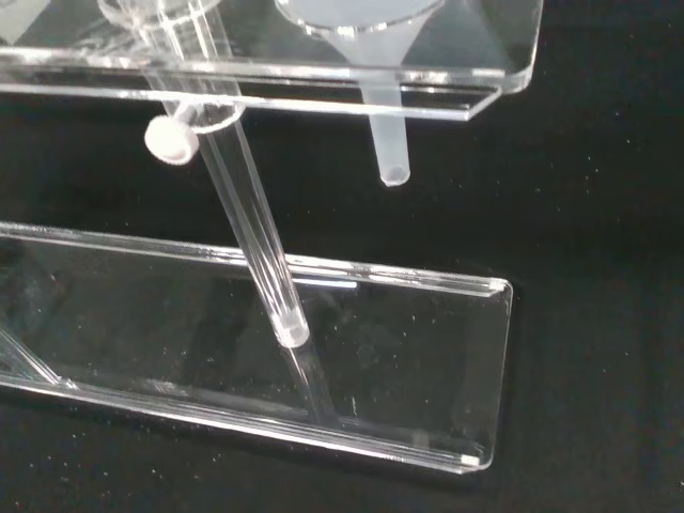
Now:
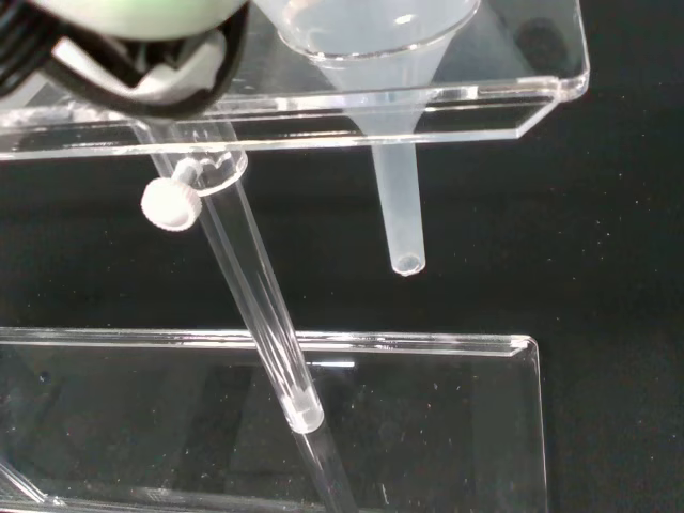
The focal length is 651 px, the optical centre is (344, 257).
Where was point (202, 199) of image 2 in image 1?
[202, 135]
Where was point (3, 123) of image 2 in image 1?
[24, 60]
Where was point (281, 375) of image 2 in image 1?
[271, 295]
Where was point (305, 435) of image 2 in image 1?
[291, 349]
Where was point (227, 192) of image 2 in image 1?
[226, 131]
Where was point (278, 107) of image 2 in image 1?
[264, 71]
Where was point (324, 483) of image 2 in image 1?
[303, 392]
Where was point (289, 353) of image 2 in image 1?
[279, 276]
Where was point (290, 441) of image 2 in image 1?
[278, 353]
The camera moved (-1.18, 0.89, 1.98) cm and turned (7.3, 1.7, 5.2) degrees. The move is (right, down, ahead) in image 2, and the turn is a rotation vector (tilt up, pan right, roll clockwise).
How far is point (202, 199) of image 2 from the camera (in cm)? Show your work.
In image 1: (202, 135)
Lens distortion: small
Corrected for the turn = (202, 135) rotated by (-7.3, -1.7, -5.2) degrees = (177, 233)
Shift in y = 233 − 199 = 34 px
Pixels from centre = 233 − 257 = -24 px
Depth = (focal length × move down − pixels from centre × move ahead) ÷ shift = (651 × 0.89 − (-24) × 1.98) ÷ 34 = (579.39 − (-47.52)) ÷ 34 = 626.91 ÷ 34 = 18.4 cm
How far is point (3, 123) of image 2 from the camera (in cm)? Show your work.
In image 1: (24, 60)
Lens distortion: small
Corrected for the turn = (24, 60) rotated by (-7.3, -1.7, -5.2) degrees = (-4, 175)
Shift in y = 175 − 123 = 52 px
Pixels from centre = 175 − 257 = -82 px
Depth = (focal length × move down − pixels from centre × move ahead) ÷ shift = (651 × 0.89 − (-82) × 1.98) ÷ 52 = (579.39 − (-162.36)) ÷ 52 = 741.75 ÷ 52 = 14.3 cm
